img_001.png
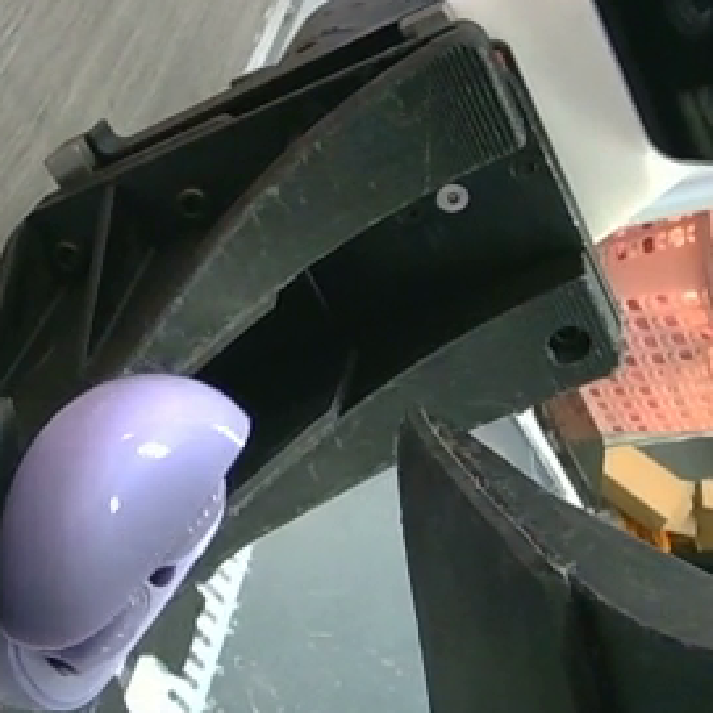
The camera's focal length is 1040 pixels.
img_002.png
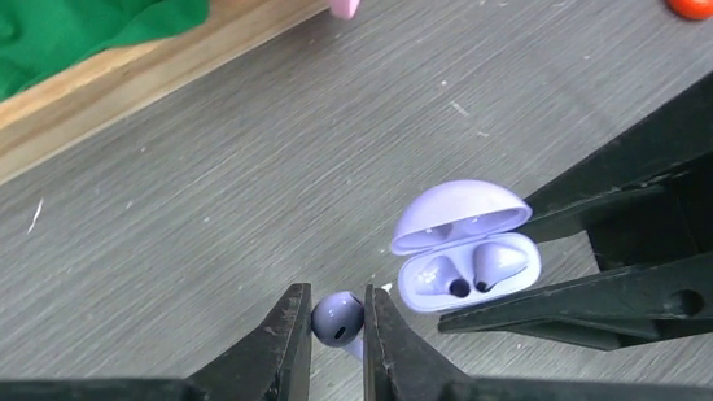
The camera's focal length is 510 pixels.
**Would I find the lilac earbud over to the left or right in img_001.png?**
left

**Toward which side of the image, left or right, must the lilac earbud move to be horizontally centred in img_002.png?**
left

